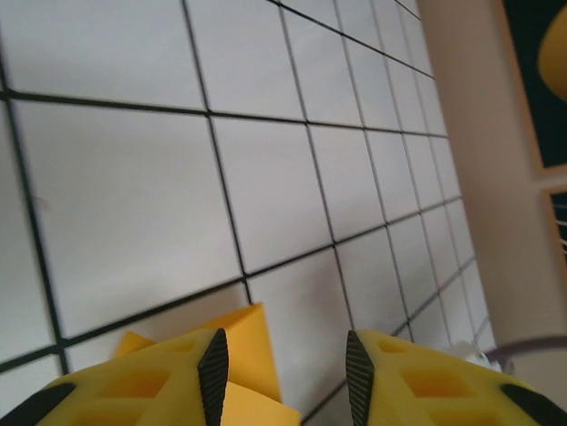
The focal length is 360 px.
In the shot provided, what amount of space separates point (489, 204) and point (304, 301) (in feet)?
1.69

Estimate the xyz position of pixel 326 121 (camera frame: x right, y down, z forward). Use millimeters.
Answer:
(38, -79, 315)

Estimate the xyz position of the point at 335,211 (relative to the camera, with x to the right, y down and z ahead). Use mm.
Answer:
(43, -1, 299)

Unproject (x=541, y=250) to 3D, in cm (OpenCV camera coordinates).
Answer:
(42.6, 6.2, 59.0)

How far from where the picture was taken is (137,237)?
0.17 metres

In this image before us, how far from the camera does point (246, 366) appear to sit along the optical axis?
6.87 inches

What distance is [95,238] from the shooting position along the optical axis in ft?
0.51

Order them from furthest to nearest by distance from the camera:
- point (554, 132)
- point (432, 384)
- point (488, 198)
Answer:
point (488, 198) > point (554, 132) > point (432, 384)

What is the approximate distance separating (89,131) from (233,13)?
14.4cm

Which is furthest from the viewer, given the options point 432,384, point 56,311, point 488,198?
point 488,198

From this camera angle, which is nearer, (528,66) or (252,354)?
(252,354)

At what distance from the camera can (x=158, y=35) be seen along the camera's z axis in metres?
0.20

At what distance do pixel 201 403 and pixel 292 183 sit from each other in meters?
0.20

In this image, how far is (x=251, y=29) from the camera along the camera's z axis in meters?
0.26

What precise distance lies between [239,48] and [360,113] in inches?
6.42

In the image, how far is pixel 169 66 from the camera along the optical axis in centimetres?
19.9

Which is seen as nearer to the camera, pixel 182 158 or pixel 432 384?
pixel 432 384

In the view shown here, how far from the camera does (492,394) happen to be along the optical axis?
61 millimetres

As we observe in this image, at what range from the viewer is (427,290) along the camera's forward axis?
41.6cm

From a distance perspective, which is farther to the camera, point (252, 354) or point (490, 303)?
point (490, 303)

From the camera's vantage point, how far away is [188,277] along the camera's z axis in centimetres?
18.5

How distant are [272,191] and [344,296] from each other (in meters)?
0.11

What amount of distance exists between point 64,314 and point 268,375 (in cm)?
10.3
